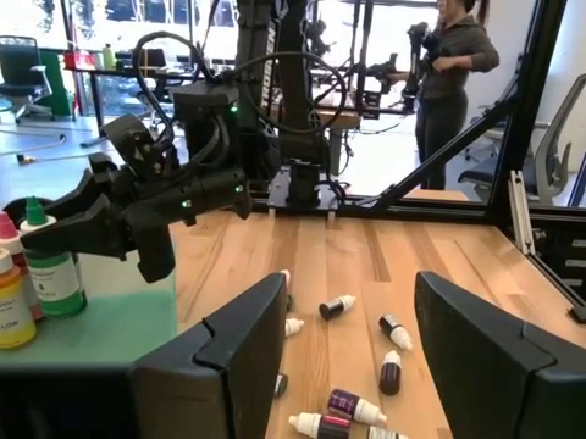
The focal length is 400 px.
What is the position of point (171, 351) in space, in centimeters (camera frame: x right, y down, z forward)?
(-1.9, 2.1, 6.4)

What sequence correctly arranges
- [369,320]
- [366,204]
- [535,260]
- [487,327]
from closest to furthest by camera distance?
[487,327], [369,320], [535,260], [366,204]

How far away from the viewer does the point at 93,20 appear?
3.844 m

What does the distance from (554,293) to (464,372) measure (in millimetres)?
547

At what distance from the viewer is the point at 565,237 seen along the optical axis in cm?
72.1

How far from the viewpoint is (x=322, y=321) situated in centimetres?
44.6

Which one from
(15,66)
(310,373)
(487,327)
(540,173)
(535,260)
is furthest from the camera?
(15,66)

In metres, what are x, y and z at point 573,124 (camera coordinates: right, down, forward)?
(1.862, -0.630, 2.499)

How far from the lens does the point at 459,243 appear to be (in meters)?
0.643

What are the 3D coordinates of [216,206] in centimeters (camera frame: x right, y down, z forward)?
(-7.9, -1.3, 41.8)

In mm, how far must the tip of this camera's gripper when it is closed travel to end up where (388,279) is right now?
444

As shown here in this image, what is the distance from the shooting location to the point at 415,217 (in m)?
0.724

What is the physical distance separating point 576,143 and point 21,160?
14.288 ft

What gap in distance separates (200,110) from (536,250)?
26.64 inches

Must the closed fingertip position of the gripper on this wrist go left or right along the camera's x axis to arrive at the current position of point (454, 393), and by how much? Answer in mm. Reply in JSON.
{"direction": "right", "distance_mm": 17}

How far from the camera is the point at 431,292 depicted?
0.091 m

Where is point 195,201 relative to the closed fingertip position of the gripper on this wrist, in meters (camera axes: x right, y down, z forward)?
(-0.112, -0.037, 0.288)

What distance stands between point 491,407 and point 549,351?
0.049 feet

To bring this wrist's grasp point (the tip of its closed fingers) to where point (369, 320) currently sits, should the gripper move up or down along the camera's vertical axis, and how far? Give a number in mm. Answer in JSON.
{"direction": "down", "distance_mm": 96}

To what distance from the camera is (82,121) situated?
447.6 cm

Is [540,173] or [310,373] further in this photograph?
[540,173]

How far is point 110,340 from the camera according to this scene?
40.6 centimetres

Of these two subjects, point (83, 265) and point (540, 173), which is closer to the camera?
point (83, 265)

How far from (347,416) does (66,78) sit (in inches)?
191.45

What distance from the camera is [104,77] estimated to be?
13.074 ft

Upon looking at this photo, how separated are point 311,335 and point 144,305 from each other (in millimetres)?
194

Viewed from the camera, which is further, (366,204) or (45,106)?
(45,106)
